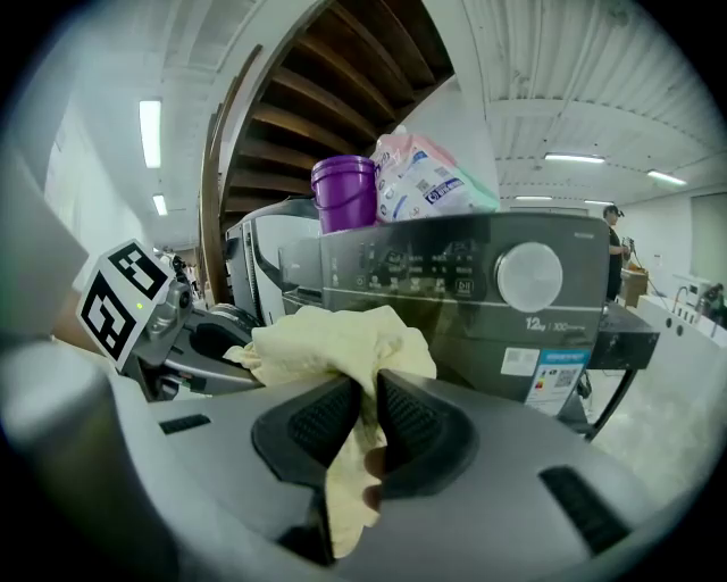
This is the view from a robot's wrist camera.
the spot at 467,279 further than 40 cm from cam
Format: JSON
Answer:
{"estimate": false}
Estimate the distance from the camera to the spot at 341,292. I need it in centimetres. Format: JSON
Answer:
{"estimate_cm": 26.5}
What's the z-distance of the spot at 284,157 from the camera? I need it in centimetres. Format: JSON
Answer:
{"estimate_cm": 111.9}
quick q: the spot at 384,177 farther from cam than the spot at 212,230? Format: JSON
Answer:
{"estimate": false}
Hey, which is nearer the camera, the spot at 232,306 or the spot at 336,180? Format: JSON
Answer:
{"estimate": "spot at 336,180"}
